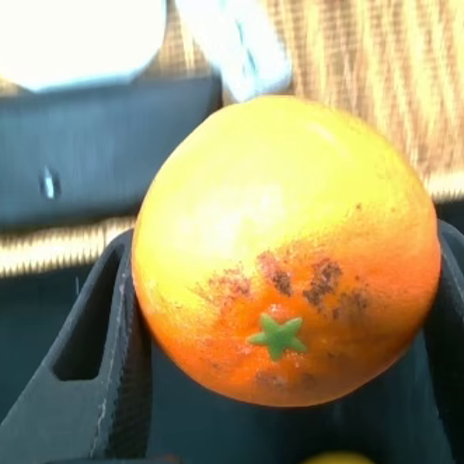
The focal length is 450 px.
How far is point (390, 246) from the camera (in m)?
0.083
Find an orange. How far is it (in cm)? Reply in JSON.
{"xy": [286, 250], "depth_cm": 7.7}
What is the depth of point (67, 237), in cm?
19.4
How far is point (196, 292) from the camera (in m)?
0.081
